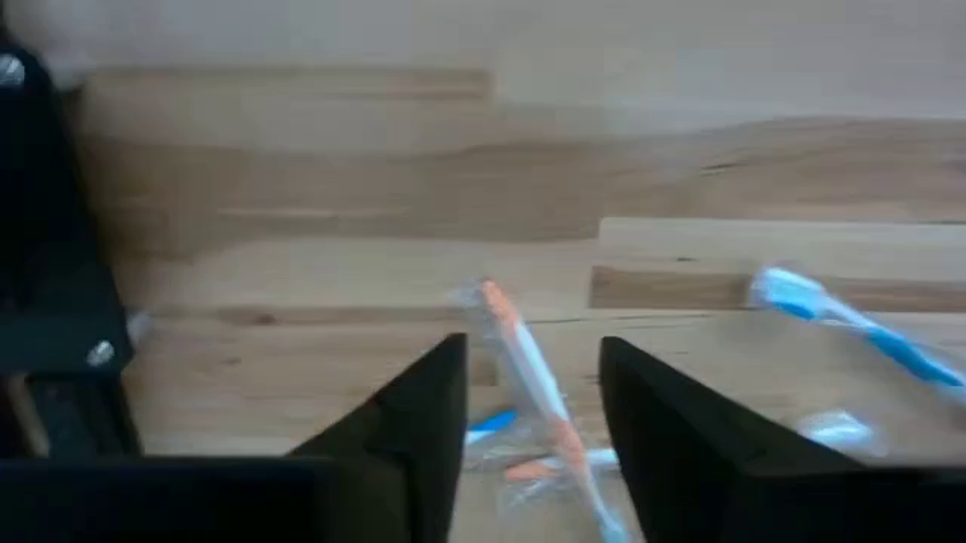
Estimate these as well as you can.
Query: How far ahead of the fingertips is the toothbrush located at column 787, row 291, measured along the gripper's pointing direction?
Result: 10.8 cm more.
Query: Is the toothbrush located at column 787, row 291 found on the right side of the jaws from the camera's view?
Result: Yes
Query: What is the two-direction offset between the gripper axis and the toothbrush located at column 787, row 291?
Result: Move the gripper 12.6 cm to the right and 2.6 cm down.
